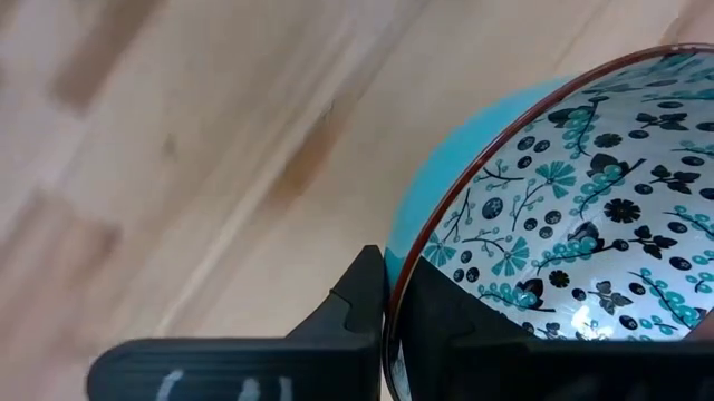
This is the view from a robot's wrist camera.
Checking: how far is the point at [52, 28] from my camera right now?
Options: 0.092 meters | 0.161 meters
0.161 meters
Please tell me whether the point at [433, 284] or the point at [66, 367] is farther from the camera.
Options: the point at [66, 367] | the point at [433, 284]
the point at [66, 367]
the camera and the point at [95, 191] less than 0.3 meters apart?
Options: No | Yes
Yes
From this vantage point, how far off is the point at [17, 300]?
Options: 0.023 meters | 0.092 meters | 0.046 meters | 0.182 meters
0.182 meters
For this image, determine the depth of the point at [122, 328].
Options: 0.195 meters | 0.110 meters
0.195 meters
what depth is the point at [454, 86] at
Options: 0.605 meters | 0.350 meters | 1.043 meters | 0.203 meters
0.203 meters
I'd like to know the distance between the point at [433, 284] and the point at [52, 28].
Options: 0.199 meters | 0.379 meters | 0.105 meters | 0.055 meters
0.199 meters
